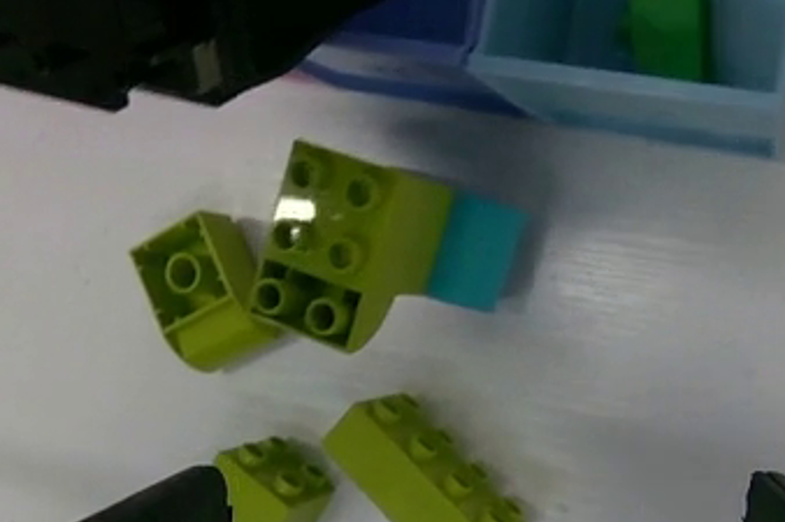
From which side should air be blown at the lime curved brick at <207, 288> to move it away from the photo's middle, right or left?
Right.

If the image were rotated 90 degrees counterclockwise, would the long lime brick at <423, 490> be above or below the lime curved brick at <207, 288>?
Above.

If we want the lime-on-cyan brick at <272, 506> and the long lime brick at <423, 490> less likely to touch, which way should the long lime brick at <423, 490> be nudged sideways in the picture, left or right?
Right.

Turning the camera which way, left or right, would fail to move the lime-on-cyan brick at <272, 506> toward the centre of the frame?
Right.

